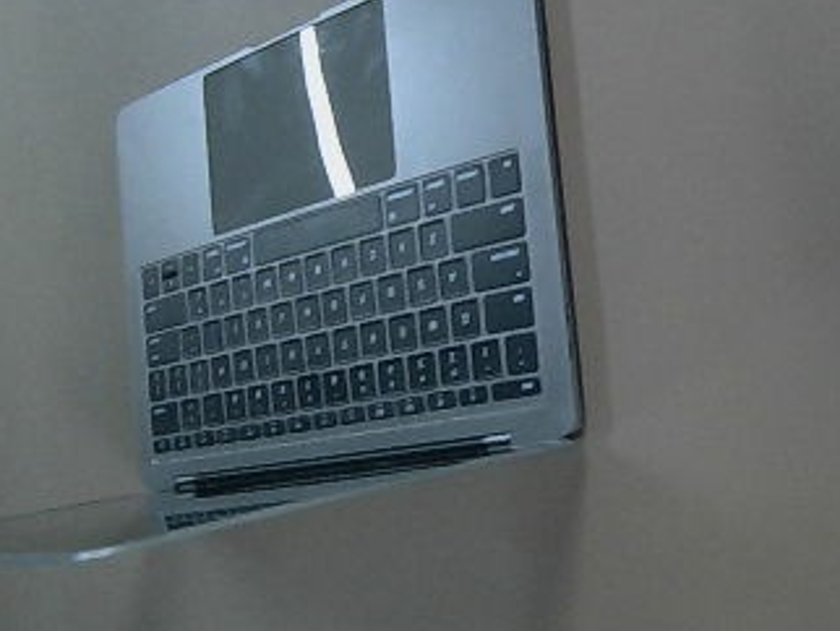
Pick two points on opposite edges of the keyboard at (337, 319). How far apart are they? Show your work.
Actual size ~ 10.3 cm
Edges: (319, 209), (355, 425)
Size in the image = sqrt((355 - 319)**2 + (425 - 209)**2) = 219 px
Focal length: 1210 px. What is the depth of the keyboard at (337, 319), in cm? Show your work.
Distance from the camera = focal length * actual size / size in the image = 1210 * 10.3 / 219 = 56.9 cm
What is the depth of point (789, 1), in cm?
42.6
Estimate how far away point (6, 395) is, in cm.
76.1
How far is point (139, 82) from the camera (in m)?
0.67
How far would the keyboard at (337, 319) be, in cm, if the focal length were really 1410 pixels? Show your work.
Distance from the camera = focal length * actual size / size in the image = 1410 * 10.3 / 219 = 66.3 cm
